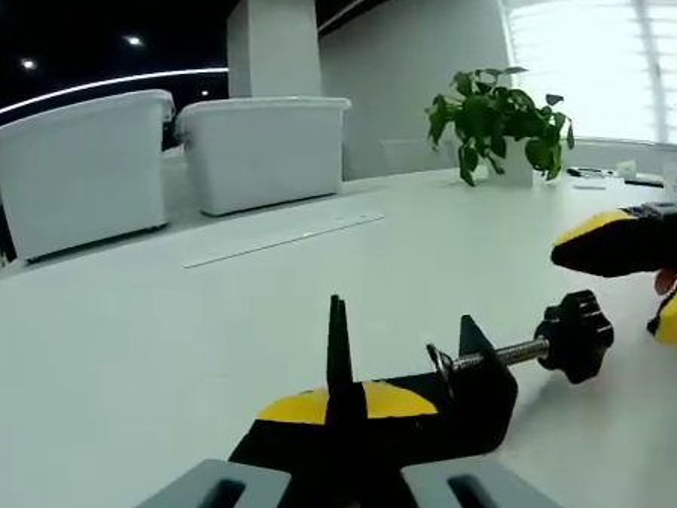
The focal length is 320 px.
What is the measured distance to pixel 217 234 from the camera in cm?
50.0

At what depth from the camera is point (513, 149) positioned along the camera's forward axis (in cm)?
71.2

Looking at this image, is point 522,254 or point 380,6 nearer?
point 522,254

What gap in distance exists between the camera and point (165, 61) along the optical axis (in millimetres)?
3482

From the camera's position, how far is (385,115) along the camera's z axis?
3.22m

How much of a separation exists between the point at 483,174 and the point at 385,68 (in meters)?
2.60

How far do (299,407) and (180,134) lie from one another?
0.71 meters

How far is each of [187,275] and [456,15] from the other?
3.03 m

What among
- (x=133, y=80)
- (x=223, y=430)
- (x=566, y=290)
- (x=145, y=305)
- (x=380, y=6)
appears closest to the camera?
(x=223, y=430)

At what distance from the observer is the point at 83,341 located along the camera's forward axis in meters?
0.18

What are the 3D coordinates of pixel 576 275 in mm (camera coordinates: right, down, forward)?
(205, 22, 219)

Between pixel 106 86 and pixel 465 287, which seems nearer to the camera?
pixel 465 287

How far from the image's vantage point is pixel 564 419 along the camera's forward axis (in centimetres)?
9.6

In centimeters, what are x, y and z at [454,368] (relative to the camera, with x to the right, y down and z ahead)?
(3.9, 4.0, 9.9)

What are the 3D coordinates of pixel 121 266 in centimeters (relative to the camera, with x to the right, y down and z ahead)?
(-30.3, 2.2, 37.1)

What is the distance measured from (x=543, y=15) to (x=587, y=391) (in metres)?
2.73

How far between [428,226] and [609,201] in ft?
1.49

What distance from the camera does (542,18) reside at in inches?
60.66

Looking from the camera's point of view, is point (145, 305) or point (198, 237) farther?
point (198, 237)

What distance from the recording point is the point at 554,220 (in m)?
0.39

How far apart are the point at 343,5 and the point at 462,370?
4046 mm

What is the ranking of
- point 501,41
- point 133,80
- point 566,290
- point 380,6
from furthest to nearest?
point 133,80 → point 380,6 → point 501,41 → point 566,290

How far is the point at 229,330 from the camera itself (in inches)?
8.16
